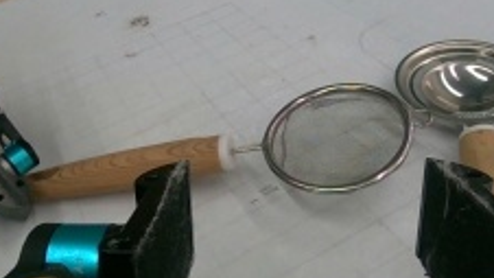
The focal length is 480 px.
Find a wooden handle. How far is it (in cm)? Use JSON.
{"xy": [101, 174], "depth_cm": 23.7}
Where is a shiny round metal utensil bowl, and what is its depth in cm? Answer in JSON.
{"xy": [468, 82], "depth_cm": 24.9}
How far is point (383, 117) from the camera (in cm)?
25.8
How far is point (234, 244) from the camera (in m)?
0.21
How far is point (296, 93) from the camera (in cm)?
28.8
